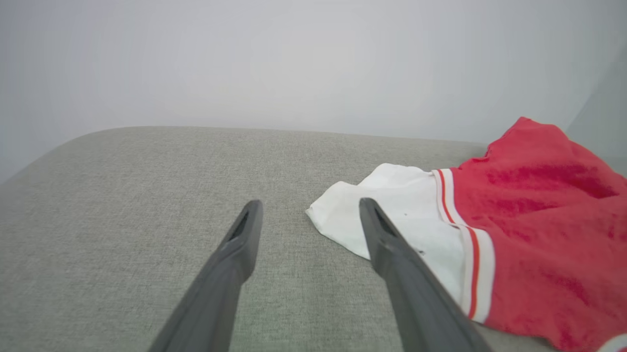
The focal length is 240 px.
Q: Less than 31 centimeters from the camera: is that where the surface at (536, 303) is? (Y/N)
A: Y
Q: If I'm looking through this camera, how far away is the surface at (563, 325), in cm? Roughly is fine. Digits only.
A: 14
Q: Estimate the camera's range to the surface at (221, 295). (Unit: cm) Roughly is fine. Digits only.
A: 7
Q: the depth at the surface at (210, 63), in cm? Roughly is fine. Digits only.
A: 44
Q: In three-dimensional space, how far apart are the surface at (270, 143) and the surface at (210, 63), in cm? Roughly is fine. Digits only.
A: 24
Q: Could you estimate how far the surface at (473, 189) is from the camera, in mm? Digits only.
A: 235
